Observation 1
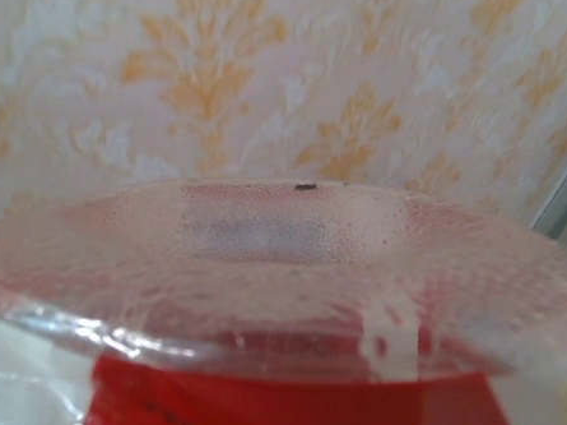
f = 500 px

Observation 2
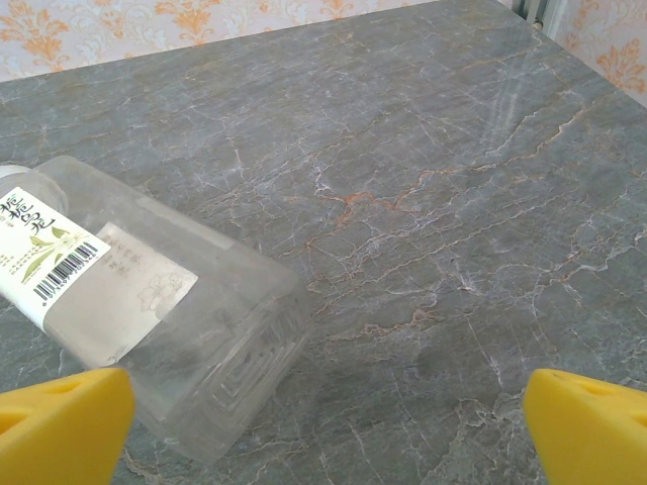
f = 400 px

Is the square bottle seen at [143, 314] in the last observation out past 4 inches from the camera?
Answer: Yes
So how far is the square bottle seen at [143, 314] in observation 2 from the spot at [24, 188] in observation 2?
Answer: About 4.3 inches
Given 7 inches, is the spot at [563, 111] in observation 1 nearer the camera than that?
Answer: No
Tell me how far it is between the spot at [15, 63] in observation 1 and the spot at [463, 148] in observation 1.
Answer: About 9.6 inches
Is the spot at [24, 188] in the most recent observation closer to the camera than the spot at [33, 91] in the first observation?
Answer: No
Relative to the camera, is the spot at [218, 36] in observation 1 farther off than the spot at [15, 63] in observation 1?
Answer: Yes
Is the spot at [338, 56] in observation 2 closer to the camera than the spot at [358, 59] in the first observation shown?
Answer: No
